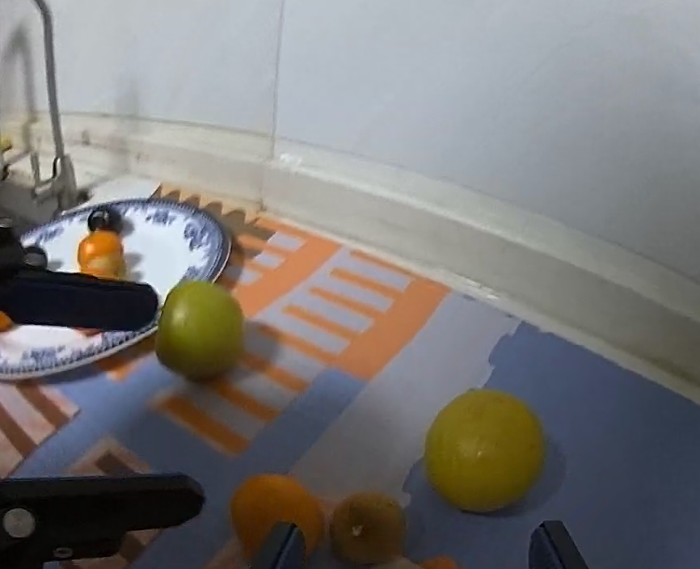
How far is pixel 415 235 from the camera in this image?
1.174 ft

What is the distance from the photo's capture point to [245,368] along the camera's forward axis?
0.841ft

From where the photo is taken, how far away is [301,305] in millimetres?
307

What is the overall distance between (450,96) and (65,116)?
53.3cm

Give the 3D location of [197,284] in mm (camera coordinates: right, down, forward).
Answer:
(-76, -3, 244)

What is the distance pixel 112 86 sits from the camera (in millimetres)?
500

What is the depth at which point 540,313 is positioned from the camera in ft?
1.04

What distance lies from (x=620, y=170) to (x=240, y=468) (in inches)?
10.56

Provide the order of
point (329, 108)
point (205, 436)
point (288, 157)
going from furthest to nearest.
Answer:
1. point (288, 157)
2. point (329, 108)
3. point (205, 436)

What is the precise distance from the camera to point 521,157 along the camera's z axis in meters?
0.30

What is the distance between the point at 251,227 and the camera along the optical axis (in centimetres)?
38.5

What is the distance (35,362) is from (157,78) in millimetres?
334

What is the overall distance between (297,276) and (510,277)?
143 mm

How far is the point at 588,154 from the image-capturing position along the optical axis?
0.908 feet

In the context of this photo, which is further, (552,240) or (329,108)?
(329,108)

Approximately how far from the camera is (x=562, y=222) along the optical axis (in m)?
0.30

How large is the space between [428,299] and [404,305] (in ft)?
0.06

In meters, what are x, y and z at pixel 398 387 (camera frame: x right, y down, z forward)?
(0.025, 0.053, 0.251)

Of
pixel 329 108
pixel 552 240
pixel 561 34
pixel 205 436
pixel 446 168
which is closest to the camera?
pixel 205 436

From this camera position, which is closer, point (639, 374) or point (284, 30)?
point (639, 374)

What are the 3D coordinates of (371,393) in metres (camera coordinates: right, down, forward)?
(0.011, 0.054, 0.246)

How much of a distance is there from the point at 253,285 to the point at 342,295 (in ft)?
0.19

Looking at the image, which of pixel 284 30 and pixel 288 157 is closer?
pixel 284 30
